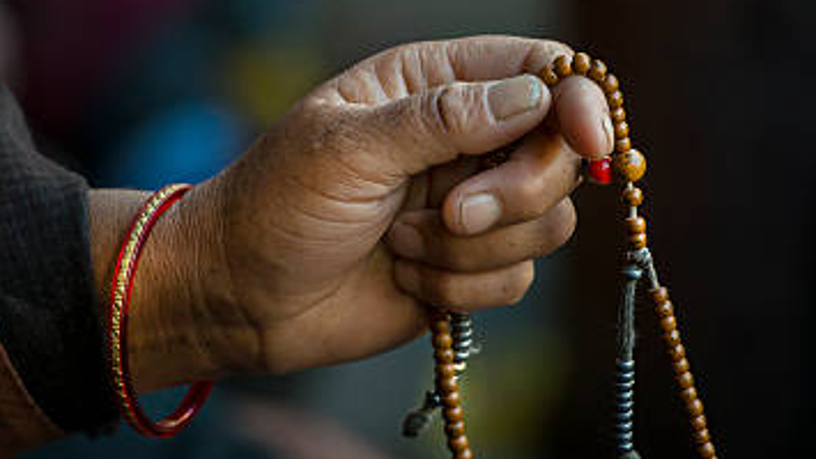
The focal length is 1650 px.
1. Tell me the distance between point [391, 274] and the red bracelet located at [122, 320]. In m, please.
Roughly 0.084 m in a straight line.
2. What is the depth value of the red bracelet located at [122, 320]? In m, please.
0.480 m.
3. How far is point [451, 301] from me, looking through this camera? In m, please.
About 0.486 m from the camera.
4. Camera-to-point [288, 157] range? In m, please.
It's 0.464 m away.
